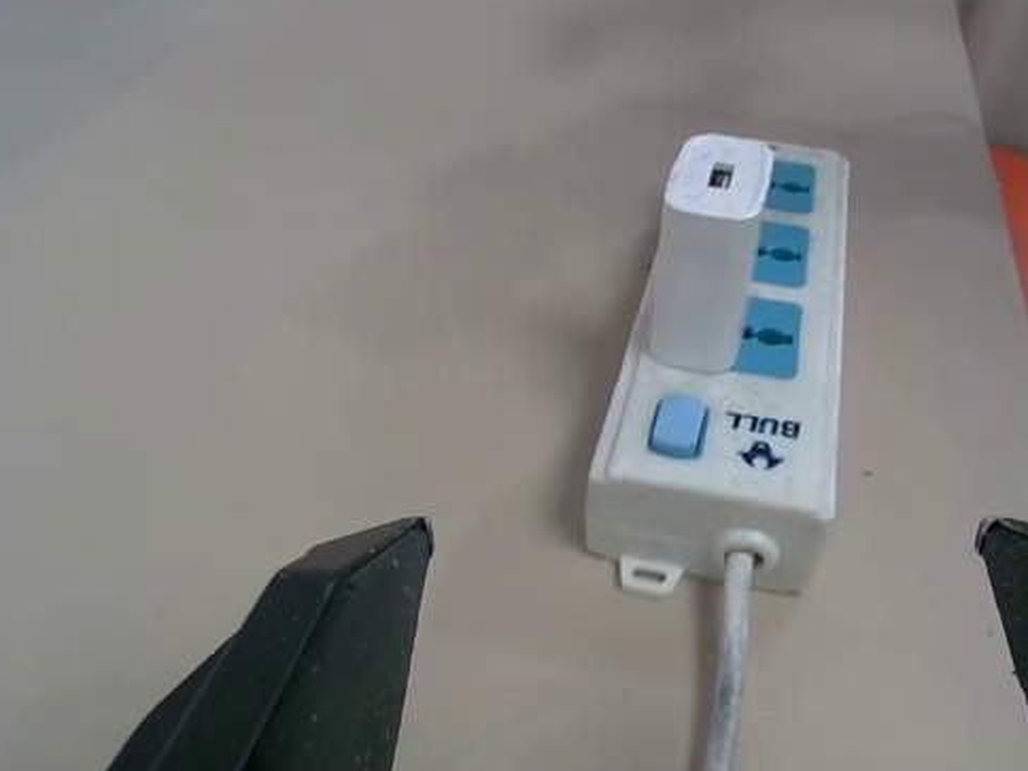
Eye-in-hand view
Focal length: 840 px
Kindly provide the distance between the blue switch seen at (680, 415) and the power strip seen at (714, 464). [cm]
About 1.5 cm.
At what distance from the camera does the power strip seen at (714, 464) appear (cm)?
About 19.3 cm.
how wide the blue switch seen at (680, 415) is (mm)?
About 12 mm.
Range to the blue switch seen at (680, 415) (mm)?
About 197 mm.
